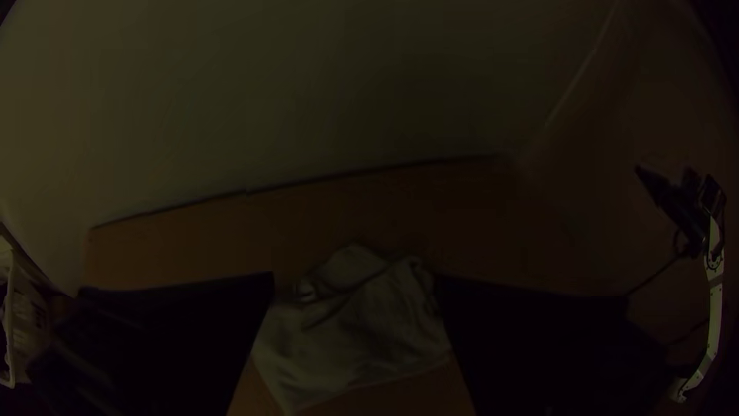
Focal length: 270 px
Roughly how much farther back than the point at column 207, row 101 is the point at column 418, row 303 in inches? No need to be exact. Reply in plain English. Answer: The distance from the camera to the point at column 418, row 303 minus the distance to the point at column 207, row 101 comes out to 3 inches.
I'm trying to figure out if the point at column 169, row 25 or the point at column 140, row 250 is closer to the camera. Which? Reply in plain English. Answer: Of the two, the point at column 169, row 25 and the point at column 140, row 250, the one nearest the camera is the point at column 169, row 25.
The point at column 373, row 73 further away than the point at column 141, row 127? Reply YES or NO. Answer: YES
